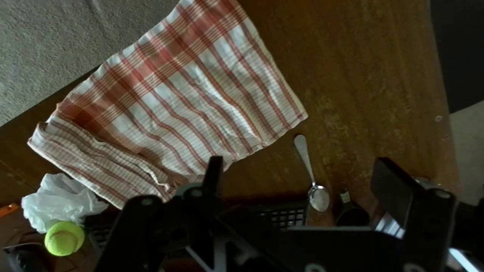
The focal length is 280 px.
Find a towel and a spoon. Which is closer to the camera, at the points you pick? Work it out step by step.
Towel: at (181, 102), depth: about 44.2 cm
Spoon: at (318, 196), depth: about 60.4 cm
Comparison: 44.2 < 60.4
Closer: towel
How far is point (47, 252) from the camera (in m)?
0.581
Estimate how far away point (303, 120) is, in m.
0.524
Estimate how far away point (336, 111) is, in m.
0.525
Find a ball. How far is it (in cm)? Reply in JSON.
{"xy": [64, 239], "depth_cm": 50.9}
